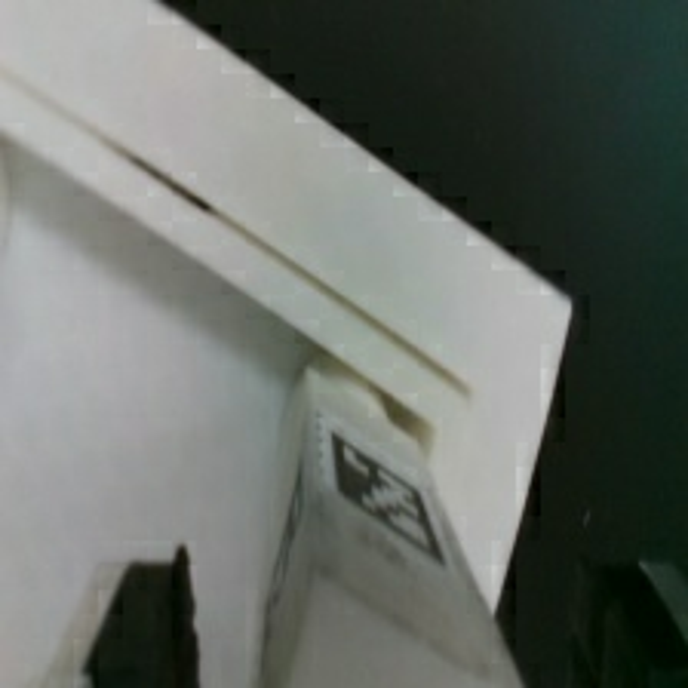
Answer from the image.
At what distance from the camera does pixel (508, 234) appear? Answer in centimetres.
around 15.2 centimetres
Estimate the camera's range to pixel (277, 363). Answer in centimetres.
around 14.5 centimetres
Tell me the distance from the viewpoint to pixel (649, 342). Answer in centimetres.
around 16.0 centimetres
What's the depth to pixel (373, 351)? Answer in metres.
around 0.121 metres
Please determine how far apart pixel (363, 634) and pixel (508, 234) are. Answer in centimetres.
around 11.0 centimetres
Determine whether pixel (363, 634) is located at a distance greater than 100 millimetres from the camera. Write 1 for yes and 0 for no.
0
